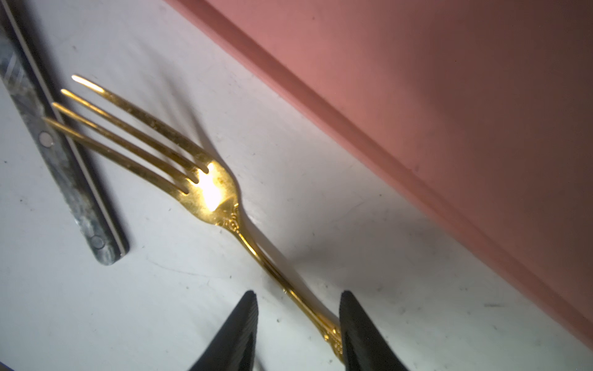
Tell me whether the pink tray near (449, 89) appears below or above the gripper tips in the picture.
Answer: above
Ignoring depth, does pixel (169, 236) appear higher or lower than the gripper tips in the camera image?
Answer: higher
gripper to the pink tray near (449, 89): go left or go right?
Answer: right
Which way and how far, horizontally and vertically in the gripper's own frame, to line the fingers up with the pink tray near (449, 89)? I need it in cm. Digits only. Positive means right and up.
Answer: [6.0, 8.2]
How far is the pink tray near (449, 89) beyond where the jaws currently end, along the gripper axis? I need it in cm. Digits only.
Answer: 2.7
